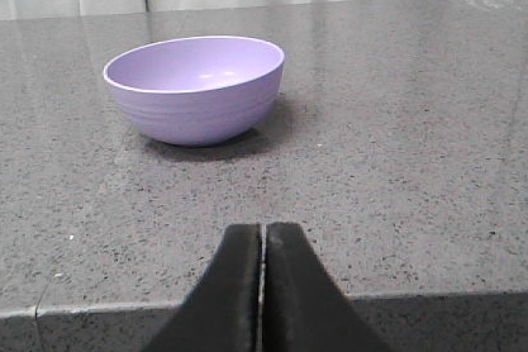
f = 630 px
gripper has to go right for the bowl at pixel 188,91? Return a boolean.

false

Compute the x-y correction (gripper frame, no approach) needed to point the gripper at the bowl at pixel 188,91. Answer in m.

Shift 0.045 m to the left and 0.059 m down.

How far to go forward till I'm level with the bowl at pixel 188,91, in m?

The bowl at pixel 188,91 is 0.277 m ahead.

